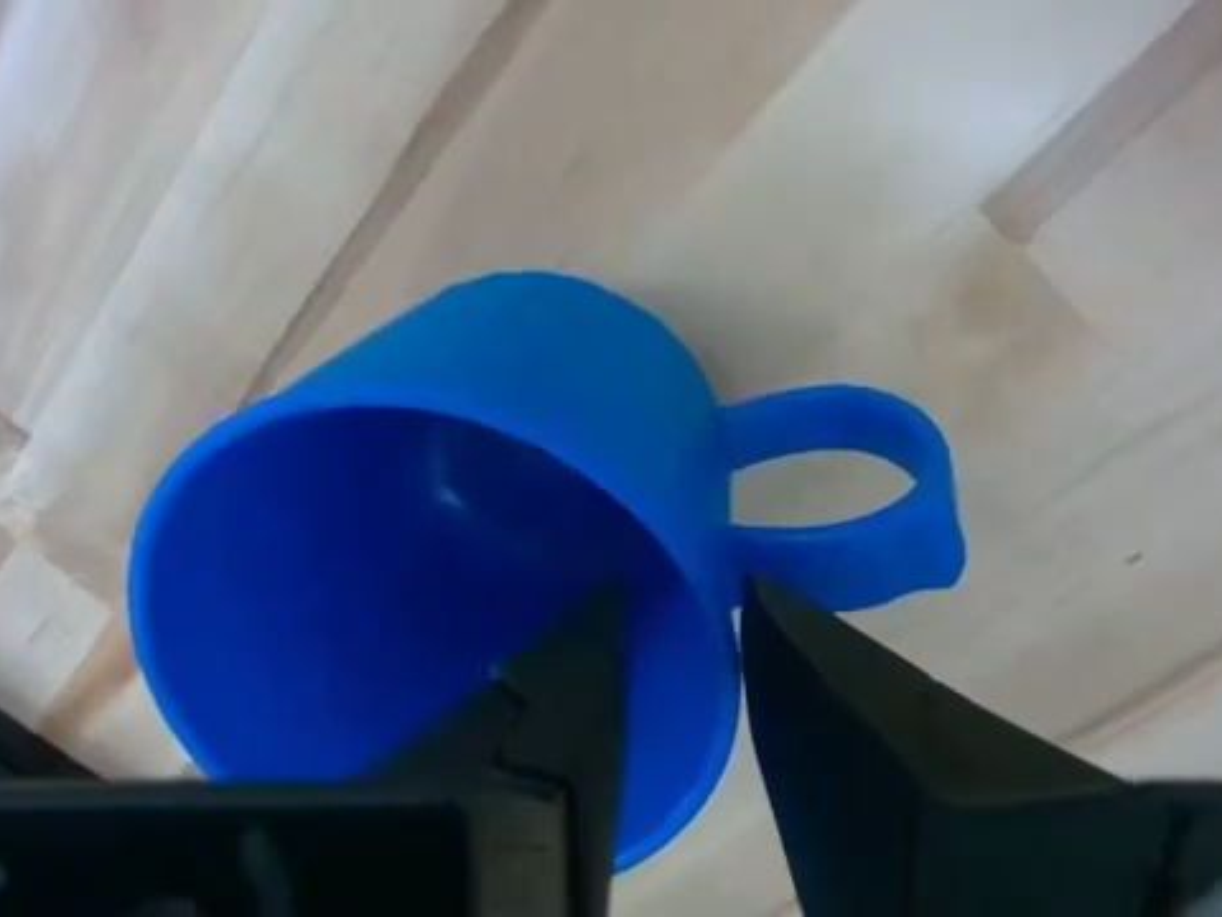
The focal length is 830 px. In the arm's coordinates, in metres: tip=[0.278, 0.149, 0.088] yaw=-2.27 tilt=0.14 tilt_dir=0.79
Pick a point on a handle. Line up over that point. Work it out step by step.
Handle: pixel (846, 497)
Where the gripper would land: (706, 436)
Error right in the picture ≈ 0.031 m
Error up in the picture ≈ -0.014 m
Picture right, in the arm's axes = (cos(yaw), sin(yaw)) = (cos(-2.27), sin(-2.27)) = (-0.644, -0.765)
Picture up, in the arm's axes = (-sin(yaw), cos(yaw)) = (0.765, -0.644)
Move = error right · picture right + error up · picture up = 0.031 · (-0.644, -0.765) + (-0.014) · (0.765, -0.644) = (-0.031, -0.015) m
Goal = tip + move = (0.278, 0.149) + (-0.031, -0.015) = (0.247, 0.134) m
Distance to move = √((-0.031)² + (-0.015)²) = 0.034 m
Lined up before the move (within 0.02 m)? 0.034 ≥ 0.02, so no
